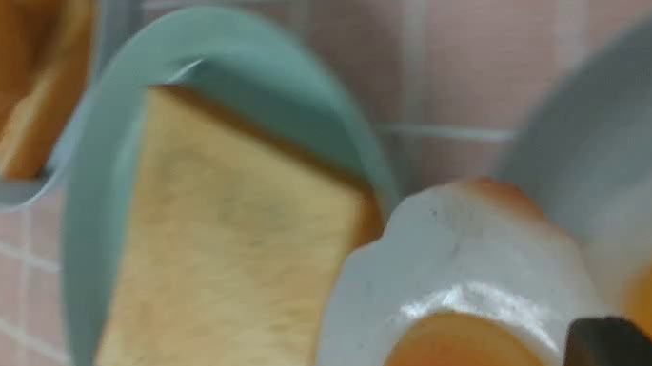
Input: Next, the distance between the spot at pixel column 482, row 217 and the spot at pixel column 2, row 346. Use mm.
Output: about 378 mm
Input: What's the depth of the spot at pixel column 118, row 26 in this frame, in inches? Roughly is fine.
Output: about 13 in
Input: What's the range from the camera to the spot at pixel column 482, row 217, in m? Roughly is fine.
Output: about 0.13 m
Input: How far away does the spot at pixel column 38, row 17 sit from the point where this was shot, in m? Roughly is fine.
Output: about 0.34 m
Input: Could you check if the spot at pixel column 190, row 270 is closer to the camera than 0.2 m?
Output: no
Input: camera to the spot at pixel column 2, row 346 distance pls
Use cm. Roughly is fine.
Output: about 45 cm
